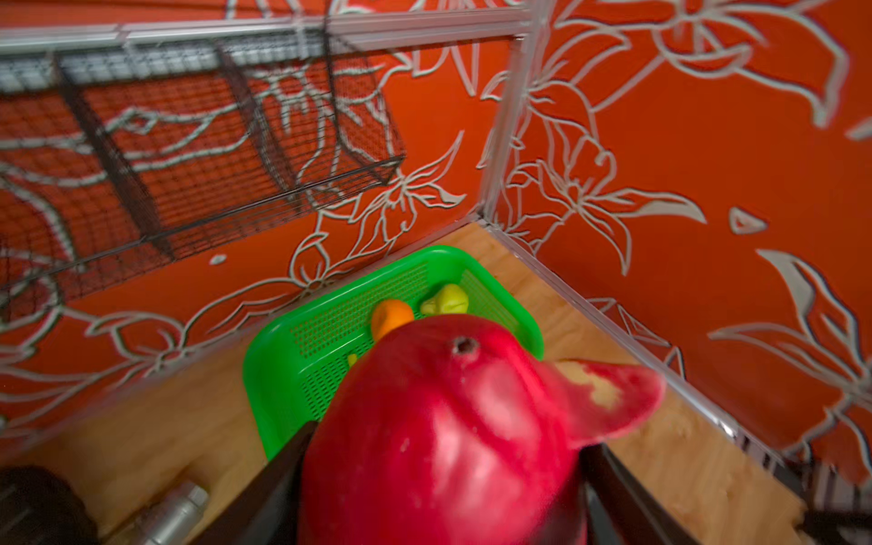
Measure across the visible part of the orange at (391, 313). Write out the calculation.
Physical size ≈ 6.9 cm
Edges: (371, 326), (407, 304)
Apparent size = √((407 − 371)² + (326 − 304)²) = 42 px
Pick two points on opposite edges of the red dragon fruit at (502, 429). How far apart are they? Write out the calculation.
Physical size ≈ 7.8 cm
Edges: (316, 429), (629, 429)
Apparent size = 629 − 316 = 313 px
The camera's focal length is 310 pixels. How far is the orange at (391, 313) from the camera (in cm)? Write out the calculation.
Depth = focal length × physical size ÷ apparent size = 310 × 6.9 ÷ 42 = 50.9 cm
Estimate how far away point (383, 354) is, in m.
0.080
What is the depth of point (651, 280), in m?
0.572
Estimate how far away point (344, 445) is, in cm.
6.7
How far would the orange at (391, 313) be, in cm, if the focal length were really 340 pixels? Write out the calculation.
Depth = focal length × physical size ÷ apparent size = 340 × 6.9 ÷ 42 = 55.9 cm
